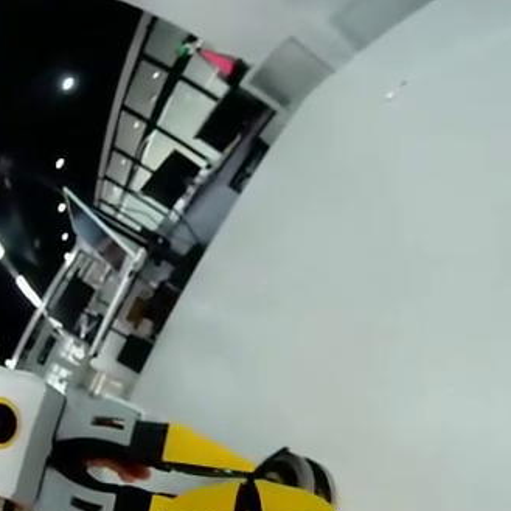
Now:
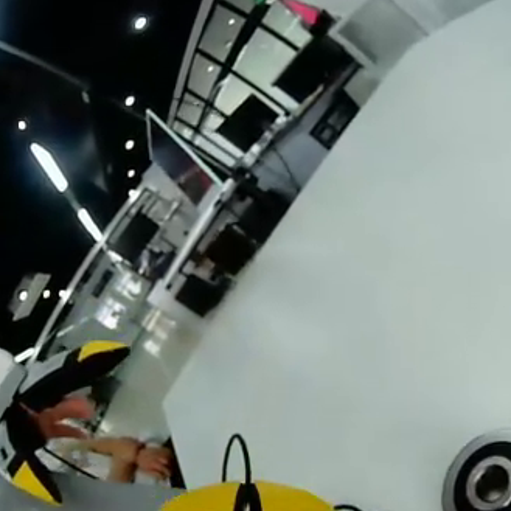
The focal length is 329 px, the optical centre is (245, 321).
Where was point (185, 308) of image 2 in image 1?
[126, 368]
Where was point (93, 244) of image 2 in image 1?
[34, 311]
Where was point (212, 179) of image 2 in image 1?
[125, 250]
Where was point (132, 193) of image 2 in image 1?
[68, 256]
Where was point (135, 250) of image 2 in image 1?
[73, 316]
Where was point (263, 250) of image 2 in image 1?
[174, 312]
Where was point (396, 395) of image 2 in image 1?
[242, 430]
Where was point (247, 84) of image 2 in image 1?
[171, 139]
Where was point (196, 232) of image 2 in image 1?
[116, 299]
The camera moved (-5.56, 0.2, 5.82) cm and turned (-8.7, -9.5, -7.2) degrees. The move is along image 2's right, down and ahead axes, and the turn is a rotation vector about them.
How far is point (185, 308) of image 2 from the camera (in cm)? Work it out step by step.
Match in image 1: (126, 368)
Lens distortion: too large to triangulate
Depth ≈ 375.7 cm
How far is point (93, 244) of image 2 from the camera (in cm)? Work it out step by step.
Match in image 1: (34, 311)
Lens distortion: too large to triangulate
Depth ≈ 504.0 cm
